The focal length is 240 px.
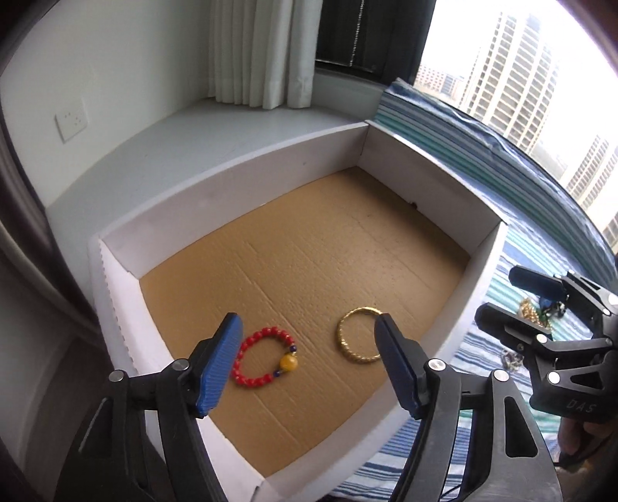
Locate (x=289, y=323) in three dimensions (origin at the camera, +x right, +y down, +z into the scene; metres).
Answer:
(-0.020, 0.076, 0.262)

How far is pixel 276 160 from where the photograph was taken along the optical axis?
0.31 m

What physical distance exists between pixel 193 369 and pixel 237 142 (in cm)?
53.0

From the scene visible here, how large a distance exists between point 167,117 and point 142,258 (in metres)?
0.61

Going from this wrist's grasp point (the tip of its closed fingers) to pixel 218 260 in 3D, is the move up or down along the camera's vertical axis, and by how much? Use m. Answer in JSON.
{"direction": "up", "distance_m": 0.028}

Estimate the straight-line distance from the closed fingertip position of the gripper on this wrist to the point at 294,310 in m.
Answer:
0.14

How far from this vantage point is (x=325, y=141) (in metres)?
0.35

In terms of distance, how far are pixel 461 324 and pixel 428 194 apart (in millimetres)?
268

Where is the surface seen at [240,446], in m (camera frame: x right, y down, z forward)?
(-0.067, 0.192, 0.176)

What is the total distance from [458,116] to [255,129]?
22.60 inches

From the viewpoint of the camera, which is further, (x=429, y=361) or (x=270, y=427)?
(x=270, y=427)

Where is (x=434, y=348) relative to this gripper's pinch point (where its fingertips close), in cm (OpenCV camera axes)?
(11.2, 4.6, 4.5)

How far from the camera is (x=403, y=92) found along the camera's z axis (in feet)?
1.75

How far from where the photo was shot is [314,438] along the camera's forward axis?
0.625ft

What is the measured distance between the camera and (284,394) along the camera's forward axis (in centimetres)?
21.5

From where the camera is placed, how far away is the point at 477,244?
33.3 centimetres

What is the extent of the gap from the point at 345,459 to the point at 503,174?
0.75m

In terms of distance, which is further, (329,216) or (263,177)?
(329,216)

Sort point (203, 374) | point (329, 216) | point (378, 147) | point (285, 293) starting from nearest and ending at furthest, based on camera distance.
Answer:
point (203, 374)
point (285, 293)
point (329, 216)
point (378, 147)

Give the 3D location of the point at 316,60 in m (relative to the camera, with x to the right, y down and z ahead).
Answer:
(0.036, -0.712, 0.652)

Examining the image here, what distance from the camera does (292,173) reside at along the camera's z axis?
0.36 m

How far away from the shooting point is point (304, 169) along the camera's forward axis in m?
0.37

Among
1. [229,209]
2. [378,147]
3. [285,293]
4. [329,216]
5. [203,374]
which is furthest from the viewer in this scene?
[378,147]

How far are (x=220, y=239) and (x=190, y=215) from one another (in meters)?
0.06

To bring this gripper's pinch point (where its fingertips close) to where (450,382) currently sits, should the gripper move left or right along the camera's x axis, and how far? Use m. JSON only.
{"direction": "right", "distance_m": 0.048}

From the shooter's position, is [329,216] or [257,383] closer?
[257,383]

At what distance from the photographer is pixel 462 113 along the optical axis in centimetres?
53.1
